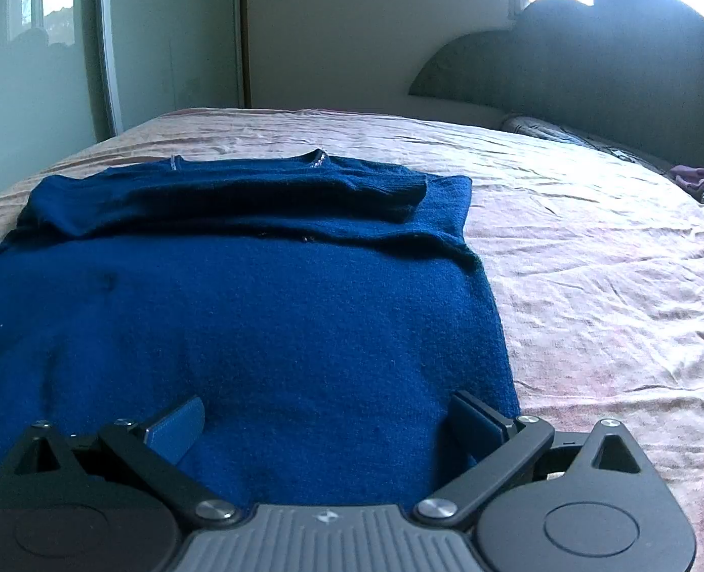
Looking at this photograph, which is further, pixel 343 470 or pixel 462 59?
pixel 462 59

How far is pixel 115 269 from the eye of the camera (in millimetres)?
214

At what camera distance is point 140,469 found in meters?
0.062

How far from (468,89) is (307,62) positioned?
2.235ft

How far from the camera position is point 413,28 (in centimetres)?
124.4

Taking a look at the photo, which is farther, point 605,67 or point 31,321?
point 605,67

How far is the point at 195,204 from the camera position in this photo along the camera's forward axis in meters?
0.267

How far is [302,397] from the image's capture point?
14.5cm

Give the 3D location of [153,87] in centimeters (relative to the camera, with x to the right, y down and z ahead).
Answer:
(-64.8, -67.7, 101.2)

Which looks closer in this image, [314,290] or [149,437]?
[149,437]

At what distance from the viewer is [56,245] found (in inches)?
9.67

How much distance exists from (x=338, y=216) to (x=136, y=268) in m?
0.148

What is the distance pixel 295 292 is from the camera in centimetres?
20.2

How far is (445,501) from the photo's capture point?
0.058 metres

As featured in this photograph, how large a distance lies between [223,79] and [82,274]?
1508 millimetres

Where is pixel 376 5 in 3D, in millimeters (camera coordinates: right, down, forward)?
(120, -1139, 1222)

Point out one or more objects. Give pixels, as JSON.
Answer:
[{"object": "purple cloth", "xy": [698, 180]}, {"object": "dark headboard", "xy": [609, 61]}]

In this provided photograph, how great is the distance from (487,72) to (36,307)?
156.1 centimetres
